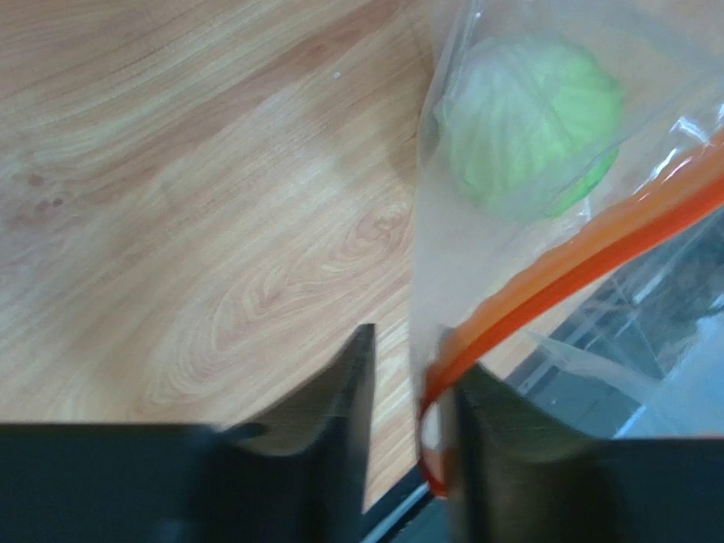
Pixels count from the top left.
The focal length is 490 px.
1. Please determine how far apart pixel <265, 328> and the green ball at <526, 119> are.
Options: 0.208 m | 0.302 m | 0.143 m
0.208 m
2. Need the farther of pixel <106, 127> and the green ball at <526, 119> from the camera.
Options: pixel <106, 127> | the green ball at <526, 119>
the green ball at <526, 119>
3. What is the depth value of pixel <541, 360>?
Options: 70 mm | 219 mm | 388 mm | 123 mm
388 mm
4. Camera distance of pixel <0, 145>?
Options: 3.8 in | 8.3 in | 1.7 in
8.3 in
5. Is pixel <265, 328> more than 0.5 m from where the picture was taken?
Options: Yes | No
No
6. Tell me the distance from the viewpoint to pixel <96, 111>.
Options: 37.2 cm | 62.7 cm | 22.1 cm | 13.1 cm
22.1 cm
